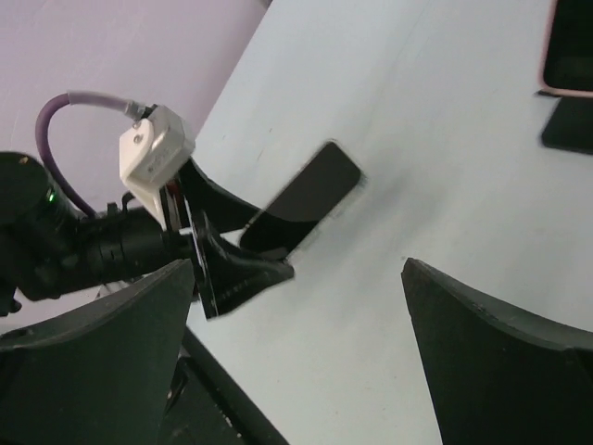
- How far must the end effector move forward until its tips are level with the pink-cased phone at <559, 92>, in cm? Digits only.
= 20.0
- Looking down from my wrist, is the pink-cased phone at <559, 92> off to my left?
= nope
